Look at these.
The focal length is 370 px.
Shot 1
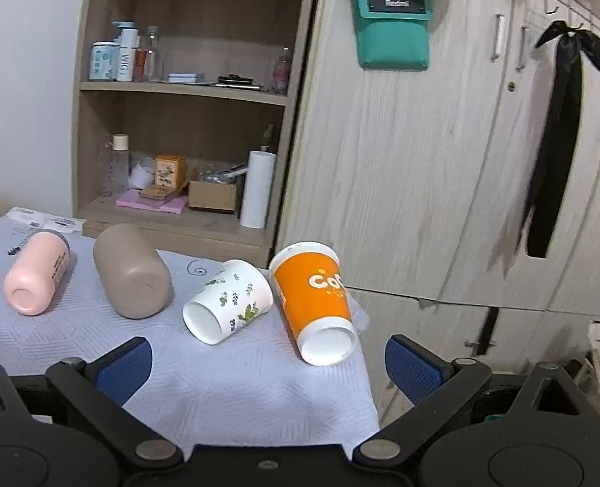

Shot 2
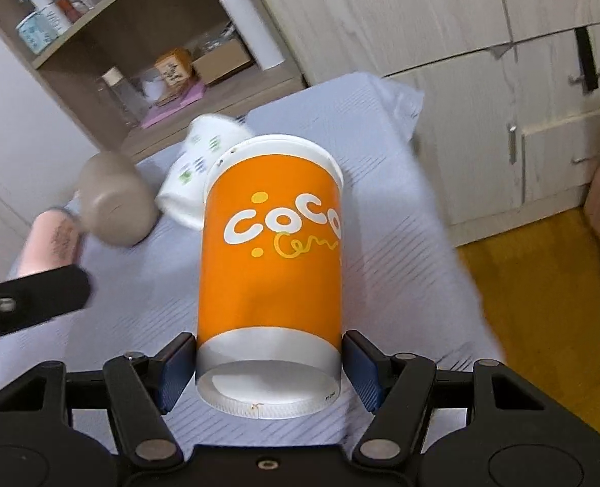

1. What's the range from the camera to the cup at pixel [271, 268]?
13 centimeters.
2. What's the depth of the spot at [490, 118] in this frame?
66 centimeters.
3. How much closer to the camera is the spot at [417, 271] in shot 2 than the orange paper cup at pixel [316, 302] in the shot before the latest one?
18 centimeters.
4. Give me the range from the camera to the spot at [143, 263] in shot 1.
37 centimeters.
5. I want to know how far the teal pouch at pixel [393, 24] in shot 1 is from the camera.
58 centimeters.
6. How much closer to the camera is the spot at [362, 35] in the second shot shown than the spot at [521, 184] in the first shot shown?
18 centimeters.
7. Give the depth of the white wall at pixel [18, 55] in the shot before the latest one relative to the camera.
91 centimeters.
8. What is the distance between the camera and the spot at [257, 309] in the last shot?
12 centimeters.
